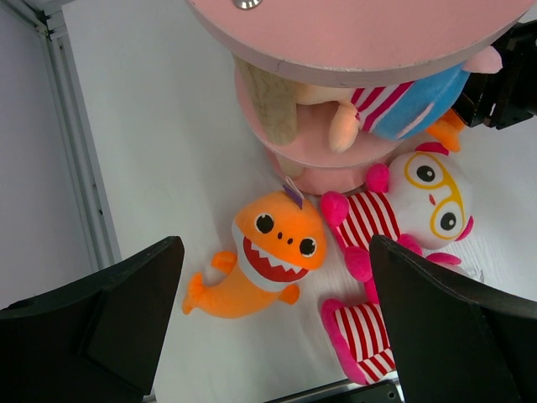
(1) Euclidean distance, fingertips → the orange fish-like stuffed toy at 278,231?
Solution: Roughly 0.23 metres.
